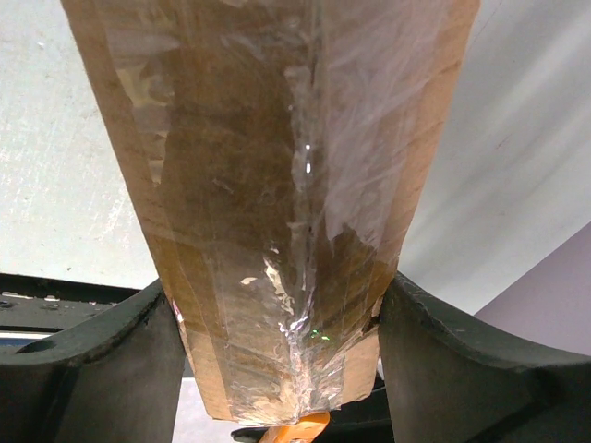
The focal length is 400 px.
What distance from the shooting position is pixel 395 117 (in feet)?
0.272

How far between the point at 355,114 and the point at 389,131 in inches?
0.41

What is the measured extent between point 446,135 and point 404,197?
10.85 inches

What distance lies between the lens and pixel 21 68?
19.9 centimetres

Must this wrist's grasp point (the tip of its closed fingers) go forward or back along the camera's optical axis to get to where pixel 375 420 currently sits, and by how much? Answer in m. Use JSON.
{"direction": "forward", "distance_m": 0.116}

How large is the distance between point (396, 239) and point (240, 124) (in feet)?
0.188

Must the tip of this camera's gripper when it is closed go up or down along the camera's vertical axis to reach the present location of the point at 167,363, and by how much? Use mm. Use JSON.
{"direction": "down", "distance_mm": 20}

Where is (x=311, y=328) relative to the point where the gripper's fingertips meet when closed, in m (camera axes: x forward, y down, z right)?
(-0.031, 0.014, 0.009)

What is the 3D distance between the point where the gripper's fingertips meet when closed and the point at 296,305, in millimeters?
41

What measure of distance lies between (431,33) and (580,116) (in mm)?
420

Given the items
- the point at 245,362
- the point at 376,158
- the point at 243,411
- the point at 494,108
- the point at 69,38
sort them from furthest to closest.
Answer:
the point at 494,108 → the point at 69,38 → the point at 243,411 → the point at 245,362 → the point at 376,158

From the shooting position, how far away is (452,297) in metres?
0.599

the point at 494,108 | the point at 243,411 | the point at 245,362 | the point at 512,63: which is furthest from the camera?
the point at 494,108

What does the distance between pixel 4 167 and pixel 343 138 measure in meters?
0.235

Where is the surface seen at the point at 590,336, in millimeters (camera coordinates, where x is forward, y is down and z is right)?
(593, 173, 443)

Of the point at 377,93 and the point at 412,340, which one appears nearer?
the point at 377,93

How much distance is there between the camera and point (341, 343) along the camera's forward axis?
0.430 ft

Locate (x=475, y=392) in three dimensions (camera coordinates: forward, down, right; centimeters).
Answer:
(6.5, 2.8, 3.0)

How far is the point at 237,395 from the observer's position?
5.77 inches

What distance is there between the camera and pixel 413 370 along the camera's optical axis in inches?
3.84

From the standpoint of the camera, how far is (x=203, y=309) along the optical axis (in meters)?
0.113

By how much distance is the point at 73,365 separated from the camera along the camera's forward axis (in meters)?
0.061

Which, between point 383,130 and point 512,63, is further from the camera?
point 512,63

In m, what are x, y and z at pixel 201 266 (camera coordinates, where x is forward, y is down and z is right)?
(0.102, 0.011, -0.024)

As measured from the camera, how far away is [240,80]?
7.1cm

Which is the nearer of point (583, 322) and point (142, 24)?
point (142, 24)

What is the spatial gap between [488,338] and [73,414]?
0.075 m
